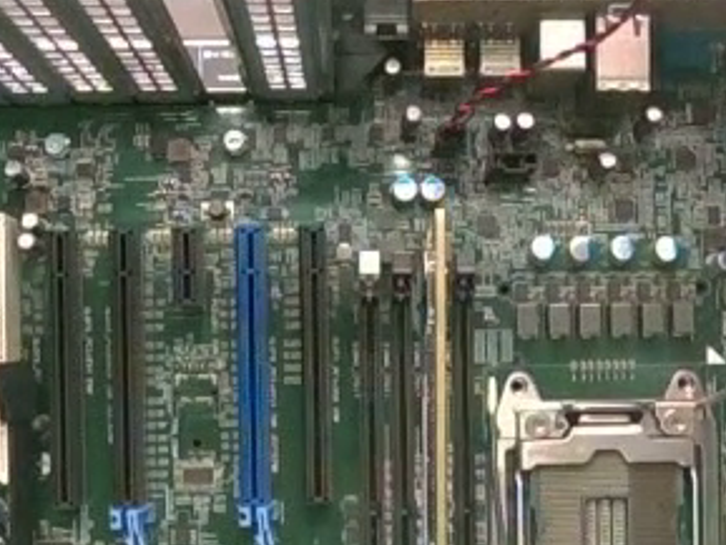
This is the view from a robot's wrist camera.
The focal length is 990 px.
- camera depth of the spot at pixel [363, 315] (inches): 12.9
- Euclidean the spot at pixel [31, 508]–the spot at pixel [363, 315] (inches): 4.9
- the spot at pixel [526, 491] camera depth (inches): 12.6
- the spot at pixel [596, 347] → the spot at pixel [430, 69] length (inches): 4.2
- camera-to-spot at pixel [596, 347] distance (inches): 12.9
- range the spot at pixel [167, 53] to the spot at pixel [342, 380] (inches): 4.5
